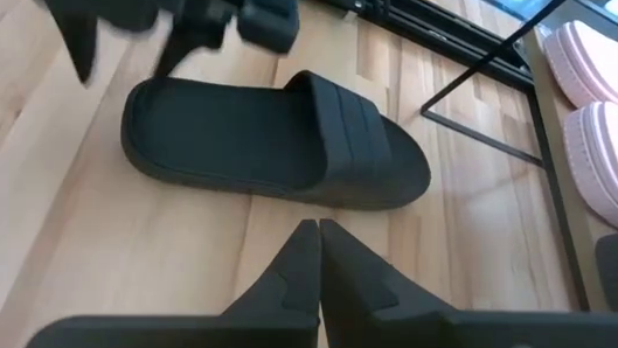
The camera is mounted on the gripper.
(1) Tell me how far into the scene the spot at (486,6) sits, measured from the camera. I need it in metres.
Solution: 0.651 metres
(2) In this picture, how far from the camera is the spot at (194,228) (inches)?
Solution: 11.2 inches
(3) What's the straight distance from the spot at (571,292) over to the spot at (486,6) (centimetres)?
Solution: 46.5 centimetres
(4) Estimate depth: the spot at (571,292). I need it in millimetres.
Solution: 440 millimetres
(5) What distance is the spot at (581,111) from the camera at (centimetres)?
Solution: 26.1 centimetres
